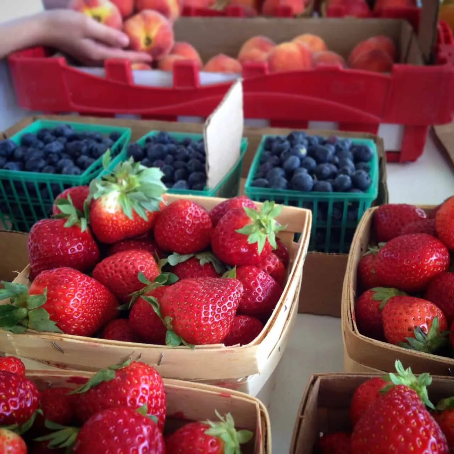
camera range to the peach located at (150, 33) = 82 centimeters.
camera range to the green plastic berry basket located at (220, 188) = 62 centimeters.
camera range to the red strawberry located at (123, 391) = 39 centimeters.
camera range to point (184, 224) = 49 centimeters.
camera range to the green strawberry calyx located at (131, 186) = 50 centimeters.
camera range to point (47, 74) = 74 centimeters.
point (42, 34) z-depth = 77 centimeters.
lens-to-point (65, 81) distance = 74 centimeters.
